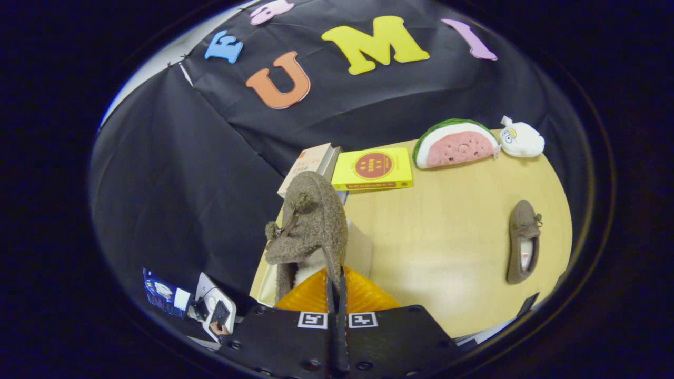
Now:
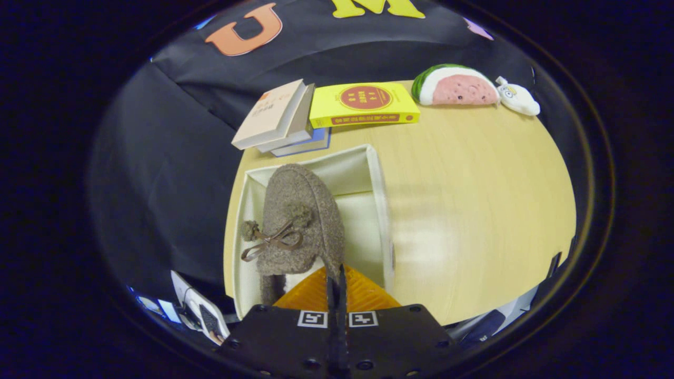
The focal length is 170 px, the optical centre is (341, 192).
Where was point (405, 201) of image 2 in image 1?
[383, 249]
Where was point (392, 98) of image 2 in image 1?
[393, 166]
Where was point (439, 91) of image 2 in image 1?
[431, 156]
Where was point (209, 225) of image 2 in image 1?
[248, 245]
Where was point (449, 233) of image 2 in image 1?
[409, 275]
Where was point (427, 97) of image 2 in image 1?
[422, 162]
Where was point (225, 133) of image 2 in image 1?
[272, 178]
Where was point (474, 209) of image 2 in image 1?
[435, 259]
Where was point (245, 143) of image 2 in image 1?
[286, 195]
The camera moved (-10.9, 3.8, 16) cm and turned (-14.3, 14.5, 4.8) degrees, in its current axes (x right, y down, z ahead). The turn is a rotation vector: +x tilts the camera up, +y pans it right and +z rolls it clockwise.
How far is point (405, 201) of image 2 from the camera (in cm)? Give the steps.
In image 1: (383, 249)
Lens distortion: too large to triangulate
Depth ≈ 29.6 cm
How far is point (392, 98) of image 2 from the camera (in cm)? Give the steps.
In image 1: (393, 166)
Lens distortion: too large to triangulate
Depth ≈ 35.8 cm
